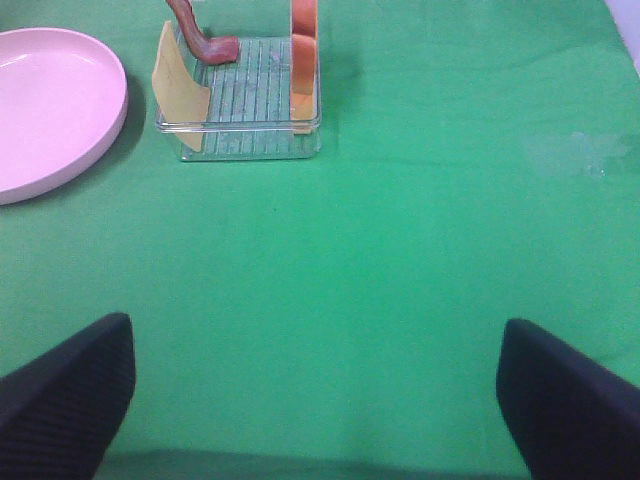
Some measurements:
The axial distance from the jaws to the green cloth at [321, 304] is 207 millimeters.
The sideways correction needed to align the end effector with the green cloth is 5 millimeters right.
